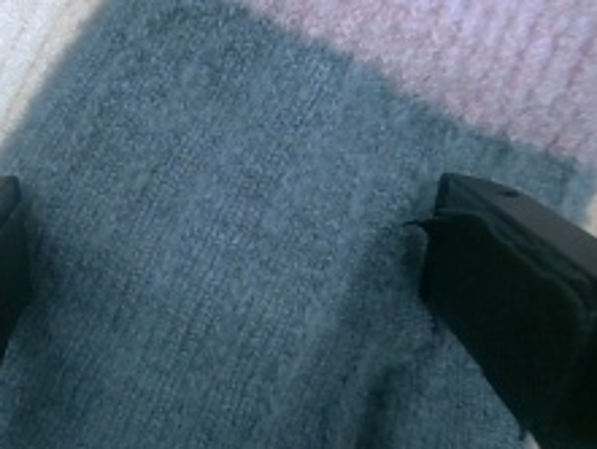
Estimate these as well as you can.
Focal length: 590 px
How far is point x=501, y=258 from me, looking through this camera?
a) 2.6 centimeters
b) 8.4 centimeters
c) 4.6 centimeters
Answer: b
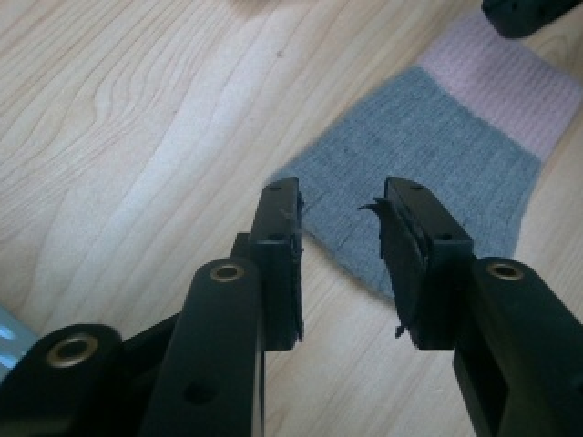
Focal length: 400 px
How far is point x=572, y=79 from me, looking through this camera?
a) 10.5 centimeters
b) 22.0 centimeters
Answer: b
